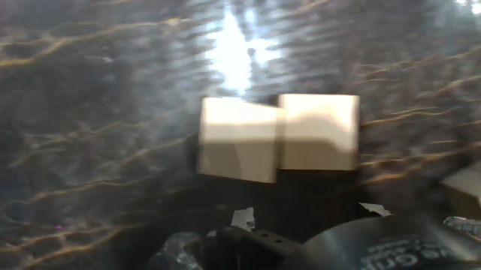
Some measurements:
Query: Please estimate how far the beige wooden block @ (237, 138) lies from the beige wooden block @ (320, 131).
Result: 2.1 inches
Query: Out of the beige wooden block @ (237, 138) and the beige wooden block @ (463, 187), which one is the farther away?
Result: the beige wooden block @ (463, 187)
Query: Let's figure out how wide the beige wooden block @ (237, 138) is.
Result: 2.0 inches
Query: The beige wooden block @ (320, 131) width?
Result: 1.9 inches
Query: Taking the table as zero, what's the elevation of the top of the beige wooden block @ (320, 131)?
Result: 1.9 inches
